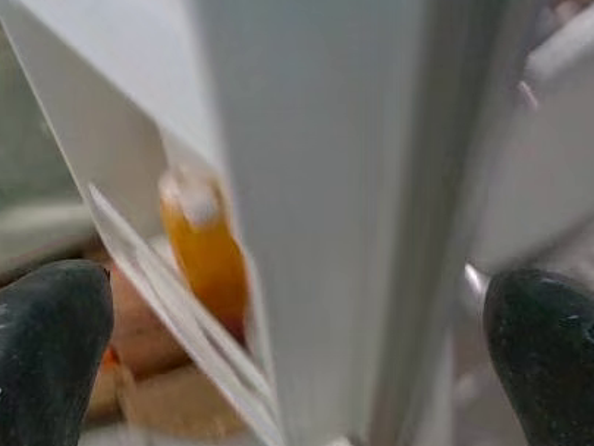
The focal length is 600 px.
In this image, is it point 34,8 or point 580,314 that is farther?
point 34,8

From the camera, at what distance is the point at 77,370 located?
0.082m

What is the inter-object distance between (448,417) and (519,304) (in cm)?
60.9

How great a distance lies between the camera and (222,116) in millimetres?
226

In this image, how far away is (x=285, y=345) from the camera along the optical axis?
363mm

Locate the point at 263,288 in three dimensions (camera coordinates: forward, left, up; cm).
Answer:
(31.3, 1.8, -3.5)

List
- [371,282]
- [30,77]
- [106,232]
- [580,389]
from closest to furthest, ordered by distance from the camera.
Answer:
[580,389] → [371,282] → [30,77] → [106,232]

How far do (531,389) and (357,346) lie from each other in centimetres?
32.7

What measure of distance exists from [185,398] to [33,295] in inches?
30.49

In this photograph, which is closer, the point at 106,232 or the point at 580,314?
the point at 580,314

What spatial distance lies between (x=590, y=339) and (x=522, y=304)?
1.7 cm

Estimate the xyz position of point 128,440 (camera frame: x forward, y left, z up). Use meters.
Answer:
(0.816, 0.242, -0.314)

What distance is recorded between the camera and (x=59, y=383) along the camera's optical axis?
7.4 cm

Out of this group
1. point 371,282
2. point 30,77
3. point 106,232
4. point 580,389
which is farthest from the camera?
point 106,232

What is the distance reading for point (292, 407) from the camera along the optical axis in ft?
1.404

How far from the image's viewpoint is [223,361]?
0.510 m

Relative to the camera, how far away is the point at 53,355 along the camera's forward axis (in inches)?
2.86

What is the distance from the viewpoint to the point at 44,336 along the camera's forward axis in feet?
0.231

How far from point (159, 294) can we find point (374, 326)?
0.285m

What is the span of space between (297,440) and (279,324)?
174 mm

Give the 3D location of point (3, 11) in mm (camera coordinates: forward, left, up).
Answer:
(431, 218, 157)

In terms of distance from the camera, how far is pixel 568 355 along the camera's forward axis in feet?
0.256
